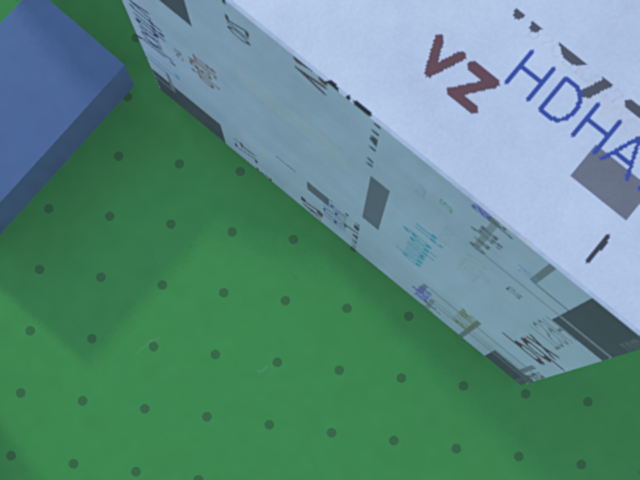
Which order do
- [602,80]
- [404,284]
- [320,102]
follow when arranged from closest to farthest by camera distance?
[602,80] < [320,102] < [404,284]

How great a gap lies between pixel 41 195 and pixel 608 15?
266mm

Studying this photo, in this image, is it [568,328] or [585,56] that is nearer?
[585,56]

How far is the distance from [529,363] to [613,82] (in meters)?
0.159

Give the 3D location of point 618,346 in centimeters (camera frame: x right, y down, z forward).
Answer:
(6.9, 2.5, 35.2)

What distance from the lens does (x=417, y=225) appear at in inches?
16.00

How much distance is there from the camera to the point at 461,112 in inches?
13.07

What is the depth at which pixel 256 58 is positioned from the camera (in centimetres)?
36.8

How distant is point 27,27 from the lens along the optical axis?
20.50 inches

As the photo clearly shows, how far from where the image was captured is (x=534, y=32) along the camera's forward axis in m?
0.334

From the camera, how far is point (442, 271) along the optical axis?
0.443 metres

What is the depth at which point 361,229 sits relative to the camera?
19.17 inches

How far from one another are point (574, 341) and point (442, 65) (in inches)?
3.61

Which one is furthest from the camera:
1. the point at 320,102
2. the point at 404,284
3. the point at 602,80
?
the point at 404,284

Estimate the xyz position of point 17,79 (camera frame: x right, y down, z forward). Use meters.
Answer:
(-0.103, -0.055, 0.518)

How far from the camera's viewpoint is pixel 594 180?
0.330 m

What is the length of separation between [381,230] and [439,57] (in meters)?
0.131

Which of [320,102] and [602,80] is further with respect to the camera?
[320,102]

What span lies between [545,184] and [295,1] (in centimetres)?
6.8

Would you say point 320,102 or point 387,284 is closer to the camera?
point 320,102

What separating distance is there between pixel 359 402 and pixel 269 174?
8.6 cm

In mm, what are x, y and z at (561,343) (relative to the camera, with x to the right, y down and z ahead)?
(64, 27, 403)

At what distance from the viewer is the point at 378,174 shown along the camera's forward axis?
1.258 feet
